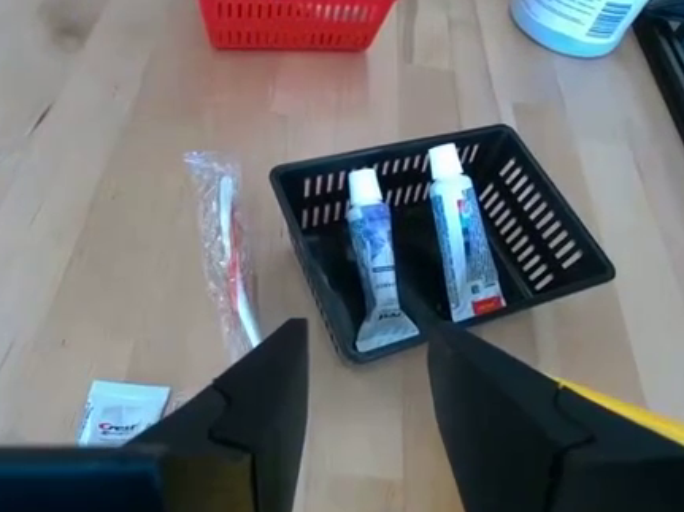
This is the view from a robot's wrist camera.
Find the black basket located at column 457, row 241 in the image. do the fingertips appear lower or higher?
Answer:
lower
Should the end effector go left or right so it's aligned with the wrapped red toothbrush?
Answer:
left
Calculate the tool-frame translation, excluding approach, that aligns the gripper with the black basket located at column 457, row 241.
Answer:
0.062 m to the right / 0.038 m down
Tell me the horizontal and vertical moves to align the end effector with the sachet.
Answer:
0.105 m to the left / 0.097 m down
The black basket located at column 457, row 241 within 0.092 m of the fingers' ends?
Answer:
no
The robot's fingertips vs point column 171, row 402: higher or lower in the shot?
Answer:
higher
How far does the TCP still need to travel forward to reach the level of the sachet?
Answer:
0.101 m
